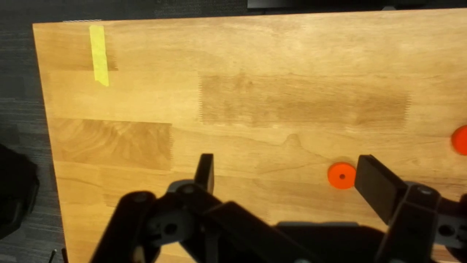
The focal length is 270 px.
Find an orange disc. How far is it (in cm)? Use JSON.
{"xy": [341, 171], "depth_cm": 35.6}
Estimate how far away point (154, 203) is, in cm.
10.7
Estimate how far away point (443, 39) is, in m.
0.31
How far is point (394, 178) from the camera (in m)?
0.13
